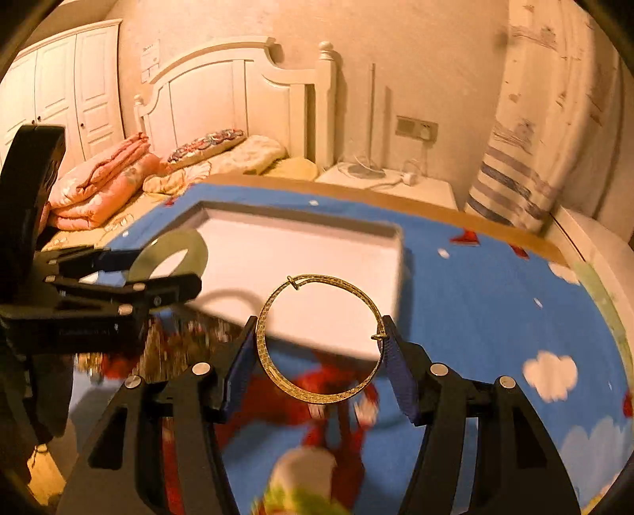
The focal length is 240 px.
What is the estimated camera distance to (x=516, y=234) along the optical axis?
33.0 cm

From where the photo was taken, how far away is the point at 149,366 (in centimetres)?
15.0

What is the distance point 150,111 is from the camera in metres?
1.176

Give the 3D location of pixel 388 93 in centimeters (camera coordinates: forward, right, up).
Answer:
(79.0, 28.2, 68.7)

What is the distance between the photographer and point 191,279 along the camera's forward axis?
14.0 cm

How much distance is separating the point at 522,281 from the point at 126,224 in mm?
1081

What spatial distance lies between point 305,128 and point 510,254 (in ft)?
3.200

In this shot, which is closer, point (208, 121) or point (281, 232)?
point (281, 232)

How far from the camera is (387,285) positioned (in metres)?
0.238

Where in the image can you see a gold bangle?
(319, 341)

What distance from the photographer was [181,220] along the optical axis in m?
0.303

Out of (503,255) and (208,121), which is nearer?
(503,255)

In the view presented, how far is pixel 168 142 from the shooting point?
129.5cm

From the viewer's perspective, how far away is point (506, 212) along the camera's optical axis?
1.862 ft

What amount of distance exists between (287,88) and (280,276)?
1.006 m

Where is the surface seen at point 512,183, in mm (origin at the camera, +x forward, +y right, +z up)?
(519, 566, 230)

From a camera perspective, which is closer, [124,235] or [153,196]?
[124,235]

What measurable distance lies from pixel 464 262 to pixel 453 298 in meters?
0.071
